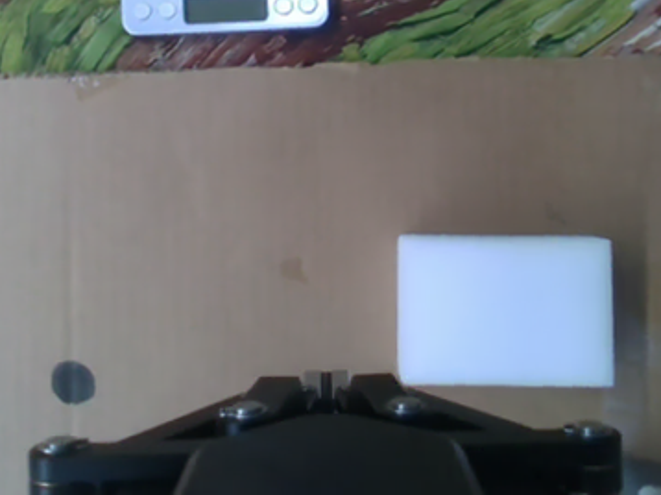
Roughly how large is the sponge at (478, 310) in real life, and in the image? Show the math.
Physical size: about 10.0 cm
Endpoints: (397, 310), (611, 312)
Size in the image = sqrt((611 - 397)^2 + (312 - 310)^2) = 214 px
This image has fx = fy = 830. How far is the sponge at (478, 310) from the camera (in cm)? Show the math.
Distance from the camera = focal length * physical size / size in the image = 830 * 10.0 / 214 = 38.8 cm
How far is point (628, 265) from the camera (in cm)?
42.8
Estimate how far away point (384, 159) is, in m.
0.427
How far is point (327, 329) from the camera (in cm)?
42.2
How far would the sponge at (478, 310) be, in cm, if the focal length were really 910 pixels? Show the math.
Distance from the camera = focal length * physical size / size in the image = 910 * 10.0 / 214 = 42.5 cm
